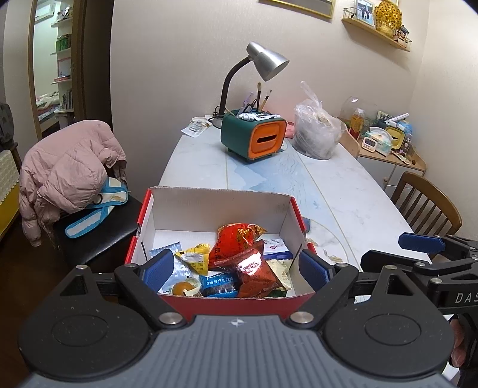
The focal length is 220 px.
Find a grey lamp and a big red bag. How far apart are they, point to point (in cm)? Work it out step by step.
Grey lamp: pixel (266, 61), depth ≈ 73.2 cm
Big red bag: pixel (236, 241), depth ≈ 37.9 cm
Difference across the image ≈ 60.9 cm
Depth difference = 73.2 - 37.9 = 35.3 cm
Straight-line distance = √(difference across the image² + depth difference²) = √(60.9² + 35.3²) = 70.4 cm
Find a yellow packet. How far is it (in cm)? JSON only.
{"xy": [197, 256], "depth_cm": 37.1}
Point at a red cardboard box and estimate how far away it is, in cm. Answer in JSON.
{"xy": [221, 205], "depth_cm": 43.1}
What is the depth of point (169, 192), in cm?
40.1
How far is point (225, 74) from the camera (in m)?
1.00
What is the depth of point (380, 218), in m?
0.59
